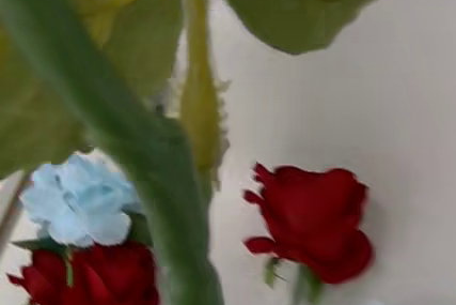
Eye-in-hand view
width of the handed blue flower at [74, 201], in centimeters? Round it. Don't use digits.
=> nine centimetres
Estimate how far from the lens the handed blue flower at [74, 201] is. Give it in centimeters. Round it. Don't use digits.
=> forty centimetres
